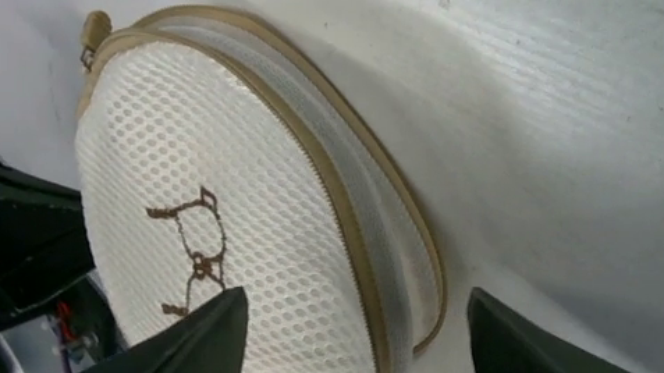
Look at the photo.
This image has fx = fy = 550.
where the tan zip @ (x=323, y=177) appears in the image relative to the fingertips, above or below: above
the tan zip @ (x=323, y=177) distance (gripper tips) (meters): 0.031
